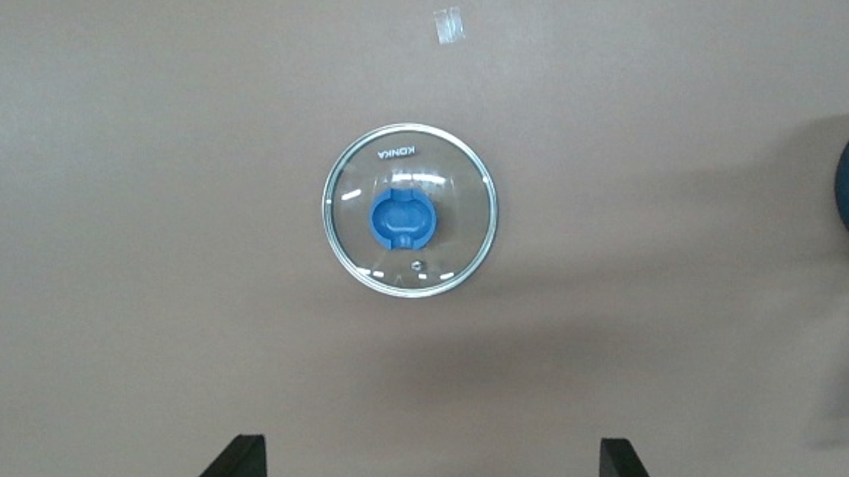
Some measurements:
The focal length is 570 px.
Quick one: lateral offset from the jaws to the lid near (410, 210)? 4.5 cm to the left
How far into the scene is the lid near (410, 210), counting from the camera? 51.0 cm
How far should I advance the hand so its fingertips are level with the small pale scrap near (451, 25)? 38.6 cm
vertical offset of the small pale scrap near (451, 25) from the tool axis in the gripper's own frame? 22.6 cm up
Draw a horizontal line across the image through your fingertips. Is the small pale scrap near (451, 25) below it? no
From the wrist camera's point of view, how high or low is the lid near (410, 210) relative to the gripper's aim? 5.4 cm up
